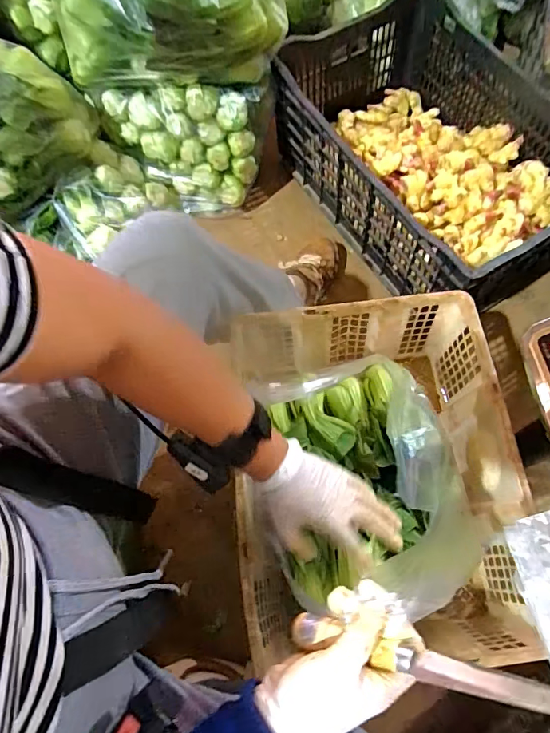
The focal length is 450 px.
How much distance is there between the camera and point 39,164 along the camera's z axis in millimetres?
810

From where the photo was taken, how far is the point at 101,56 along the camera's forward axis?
2.669ft

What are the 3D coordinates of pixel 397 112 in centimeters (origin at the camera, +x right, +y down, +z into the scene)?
(28.7, -57.2, 105.6)

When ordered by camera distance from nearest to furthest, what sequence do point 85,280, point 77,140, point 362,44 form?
point 85,280 → point 77,140 → point 362,44

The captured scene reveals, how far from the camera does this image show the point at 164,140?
911 mm

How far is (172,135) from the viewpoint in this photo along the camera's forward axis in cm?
90.4

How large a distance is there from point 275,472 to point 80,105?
0.83 m

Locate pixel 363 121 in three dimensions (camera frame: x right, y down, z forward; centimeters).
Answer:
(20.7, -54.6, 105.2)

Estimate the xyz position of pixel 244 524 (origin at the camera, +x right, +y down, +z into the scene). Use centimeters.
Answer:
(-3.4, 19.0, 52.3)

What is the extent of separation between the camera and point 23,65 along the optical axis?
31.47 inches

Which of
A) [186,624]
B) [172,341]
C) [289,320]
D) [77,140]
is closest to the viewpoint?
[172,341]

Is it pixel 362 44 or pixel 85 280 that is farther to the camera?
pixel 362 44

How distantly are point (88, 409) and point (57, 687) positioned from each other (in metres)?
0.23

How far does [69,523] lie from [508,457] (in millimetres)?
498

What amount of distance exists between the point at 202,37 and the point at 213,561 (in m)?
0.84

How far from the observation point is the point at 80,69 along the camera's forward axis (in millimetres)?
865

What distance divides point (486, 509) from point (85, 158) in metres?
0.90

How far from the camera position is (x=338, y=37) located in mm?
948

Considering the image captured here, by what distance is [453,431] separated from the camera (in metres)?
0.67

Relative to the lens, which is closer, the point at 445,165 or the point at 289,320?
the point at 289,320

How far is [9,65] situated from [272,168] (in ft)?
1.59

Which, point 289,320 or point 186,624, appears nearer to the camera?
point 289,320

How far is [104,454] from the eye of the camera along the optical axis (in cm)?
46.2
